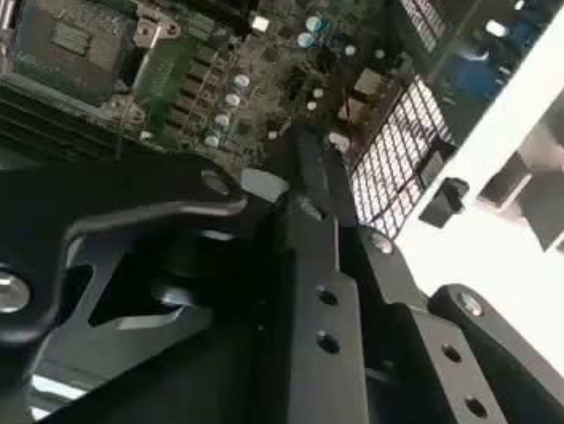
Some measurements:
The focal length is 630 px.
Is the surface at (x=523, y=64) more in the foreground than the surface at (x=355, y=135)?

Yes.

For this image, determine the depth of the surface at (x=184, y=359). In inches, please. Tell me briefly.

Somewhere near 3.2 inches.

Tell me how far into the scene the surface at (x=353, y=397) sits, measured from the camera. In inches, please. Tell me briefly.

3.0 inches, roughly.

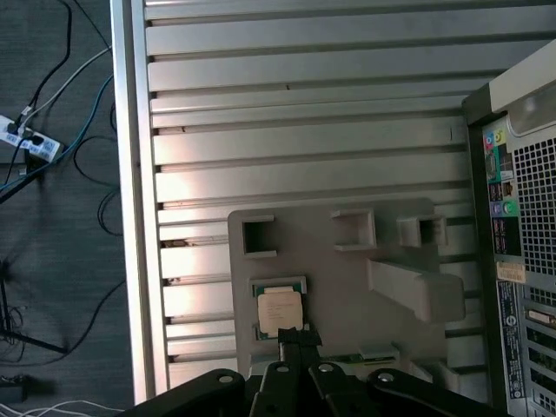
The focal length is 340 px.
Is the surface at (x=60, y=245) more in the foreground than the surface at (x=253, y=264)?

No.

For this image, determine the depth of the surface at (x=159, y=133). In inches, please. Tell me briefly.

Somewhere near 14.5 inches.

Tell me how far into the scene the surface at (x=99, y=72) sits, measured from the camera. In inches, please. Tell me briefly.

46.5 inches, roughly.

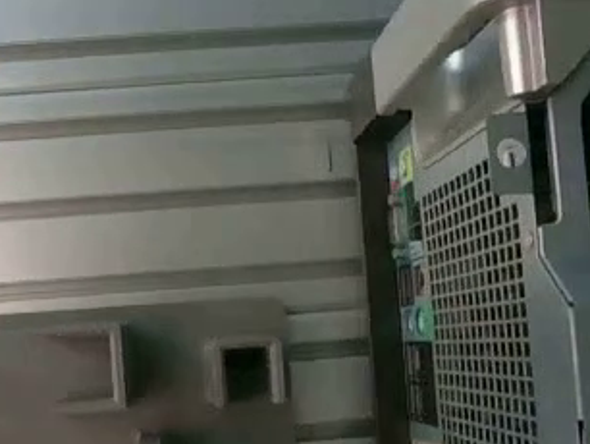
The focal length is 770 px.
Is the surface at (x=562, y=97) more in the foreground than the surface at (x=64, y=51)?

Yes.

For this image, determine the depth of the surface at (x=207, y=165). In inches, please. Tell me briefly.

Somewhere near 15.0 inches.

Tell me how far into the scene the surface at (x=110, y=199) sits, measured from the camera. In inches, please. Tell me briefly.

14.6 inches, roughly.

